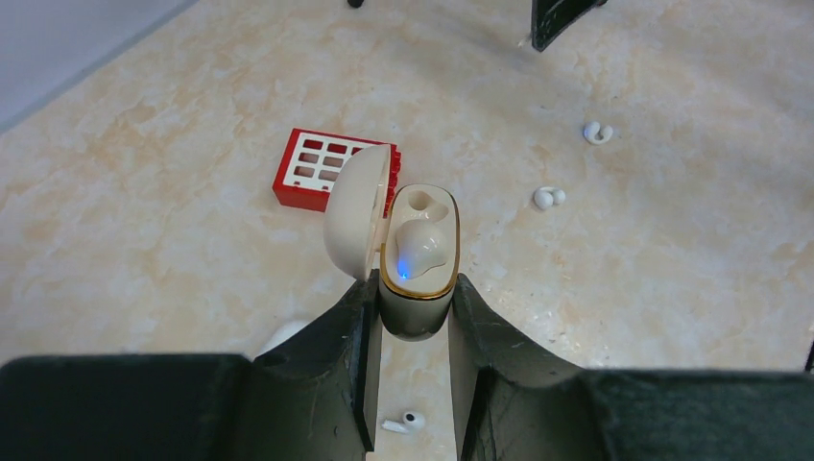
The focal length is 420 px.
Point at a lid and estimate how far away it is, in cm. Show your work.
Position in the image: (357, 199)
Endpoints: (327, 206), (382, 213)
Span in pixels = √((382 − 327)² + (213 − 206)²) = 55 px
Actual span ≈ 1.5 cm
Distance from the camera = focal length × actual span ÷ span in pixels = 420 × 1.5 ÷ 55 = 11.5 cm
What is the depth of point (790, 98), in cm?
45.3
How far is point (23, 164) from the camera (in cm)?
38.6
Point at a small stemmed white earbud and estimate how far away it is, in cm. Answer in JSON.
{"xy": [411, 424], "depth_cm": 30.6}
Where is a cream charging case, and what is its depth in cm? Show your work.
Position in the image: (414, 237)
Endpoints: (343, 168), (450, 300)
Span in pixels = √((450 − 343)² + (300 − 168)²) = 170 px
Actual span ≈ 4.9 cm
Distance from the camera = focal length × actual span ÷ span in pixels = 420 × 4.9 ÷ 170 = 12.1 cm
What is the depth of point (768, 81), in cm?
46.3
